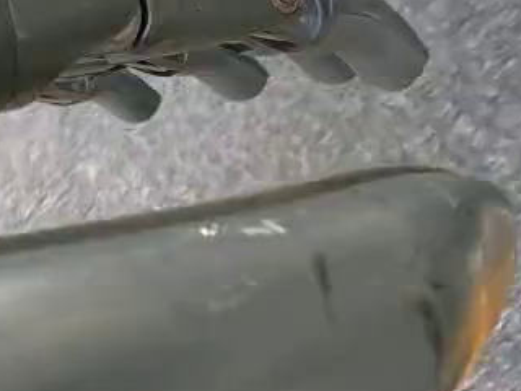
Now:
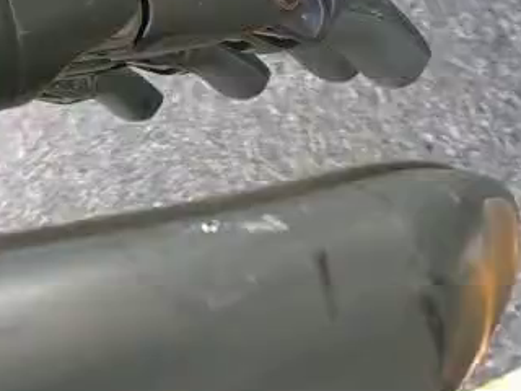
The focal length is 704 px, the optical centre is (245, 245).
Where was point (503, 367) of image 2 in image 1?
out of view
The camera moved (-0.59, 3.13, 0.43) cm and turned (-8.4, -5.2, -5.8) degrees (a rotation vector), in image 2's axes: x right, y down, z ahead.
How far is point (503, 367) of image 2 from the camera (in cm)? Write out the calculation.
Match in image 1: out of view, so can't triangulate
Depth ≈ 63.8 cm
